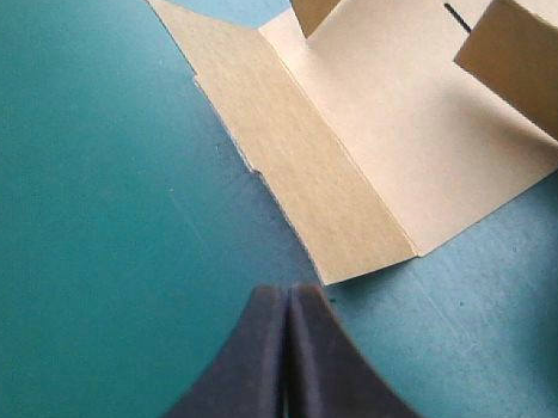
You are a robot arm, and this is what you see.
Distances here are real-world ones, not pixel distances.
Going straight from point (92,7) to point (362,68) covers 7.6 in.
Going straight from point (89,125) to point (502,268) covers 10.4 in.
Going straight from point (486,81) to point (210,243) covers 7.0 in.
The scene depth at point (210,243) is 13.8 in.
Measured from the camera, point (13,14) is 16.4 in away.
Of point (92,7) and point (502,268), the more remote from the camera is point (92,7).
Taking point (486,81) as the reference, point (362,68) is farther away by 1.9 in.
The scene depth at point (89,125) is 15.1 in.
